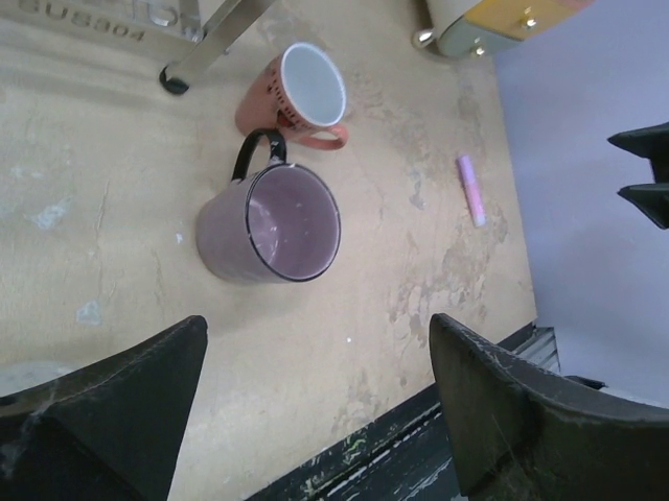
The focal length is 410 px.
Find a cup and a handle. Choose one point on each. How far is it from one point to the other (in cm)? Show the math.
Cup: at (284, 99), depth ≈ 31.2 cm
Handle: at (277, 143), depth ≈ 30.9 cm
Offset in the image plane ≈ 3.5 cm
Depth offset = 31.2 - 30.9 = 0.3 cm
Distance = √(offset in the image plane² + depth offset²) = √(3.5² + 0.3²) = 3.5 cm
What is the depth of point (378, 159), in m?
0.518
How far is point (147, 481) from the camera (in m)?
0.101
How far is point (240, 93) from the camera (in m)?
0.385
